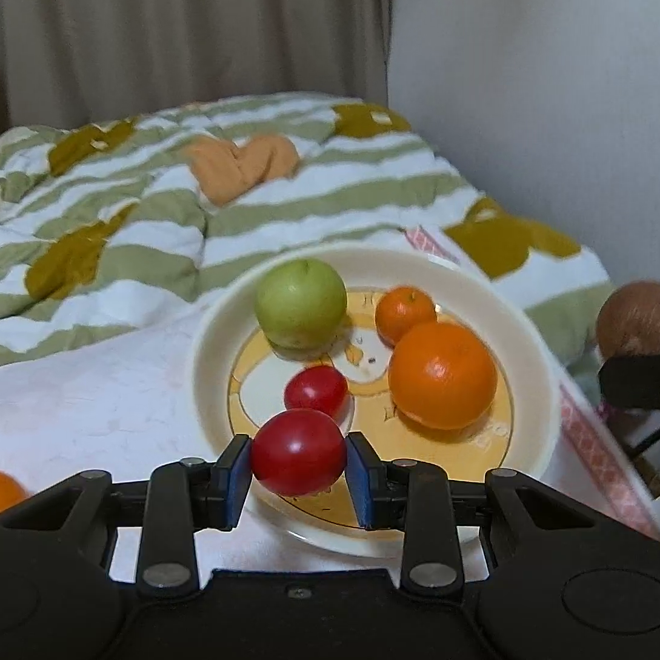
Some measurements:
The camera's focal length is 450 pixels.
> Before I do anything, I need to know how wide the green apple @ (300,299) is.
51 mm.
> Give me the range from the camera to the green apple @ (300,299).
243 mm.
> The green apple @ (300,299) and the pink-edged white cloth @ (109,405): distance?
129 mm.
